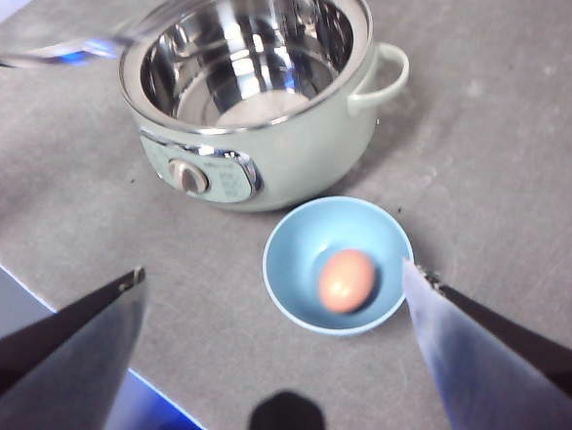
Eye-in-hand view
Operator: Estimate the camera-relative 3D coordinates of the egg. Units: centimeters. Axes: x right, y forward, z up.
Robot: (5.5, 36.3, -6.8)
